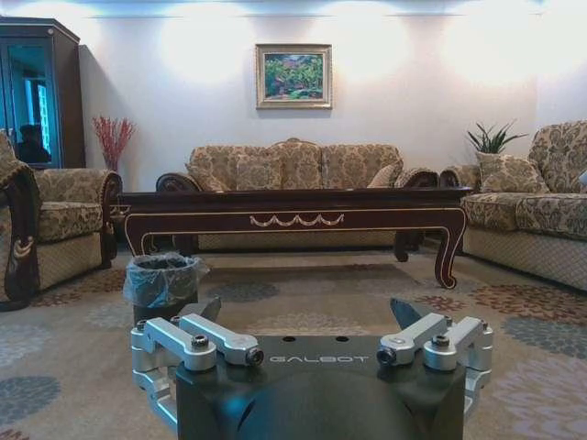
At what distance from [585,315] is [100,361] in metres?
1.75

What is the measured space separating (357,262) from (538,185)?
4.268 feet

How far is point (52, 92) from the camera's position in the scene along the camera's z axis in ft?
10.73

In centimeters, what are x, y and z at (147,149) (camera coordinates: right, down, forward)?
(-147.2, -75.6, 372.7)

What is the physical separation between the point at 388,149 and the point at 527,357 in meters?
2.69

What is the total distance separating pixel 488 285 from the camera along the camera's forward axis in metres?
1.83

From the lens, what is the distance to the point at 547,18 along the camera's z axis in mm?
3650

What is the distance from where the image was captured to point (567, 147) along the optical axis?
2.36 m

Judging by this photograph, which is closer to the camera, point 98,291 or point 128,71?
point 98,291

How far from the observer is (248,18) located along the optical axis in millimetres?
3645

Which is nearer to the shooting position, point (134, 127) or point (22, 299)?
point (22, 299)

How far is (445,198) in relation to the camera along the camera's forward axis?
5.746 feet

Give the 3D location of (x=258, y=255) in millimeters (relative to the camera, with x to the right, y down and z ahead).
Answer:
(-241, 260, 2842)

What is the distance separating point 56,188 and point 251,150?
1.71 m

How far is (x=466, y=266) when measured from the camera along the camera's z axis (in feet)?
7.48

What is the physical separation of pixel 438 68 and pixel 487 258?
236.8cm

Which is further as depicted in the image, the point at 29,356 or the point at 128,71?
the point at 128,71

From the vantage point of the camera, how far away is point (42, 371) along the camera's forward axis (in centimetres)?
102.6

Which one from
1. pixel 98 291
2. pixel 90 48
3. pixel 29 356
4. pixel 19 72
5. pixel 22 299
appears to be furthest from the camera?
pixel 90 48

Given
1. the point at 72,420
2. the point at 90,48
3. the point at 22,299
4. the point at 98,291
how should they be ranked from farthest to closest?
the point at 90,48, the point at 98,291, the point at 22,299, the point at 72,420

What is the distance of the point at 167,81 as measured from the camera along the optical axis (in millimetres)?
3676

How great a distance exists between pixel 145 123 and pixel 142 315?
3033 millimetres

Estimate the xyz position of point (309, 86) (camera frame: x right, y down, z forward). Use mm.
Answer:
(215, -1409, 3715)
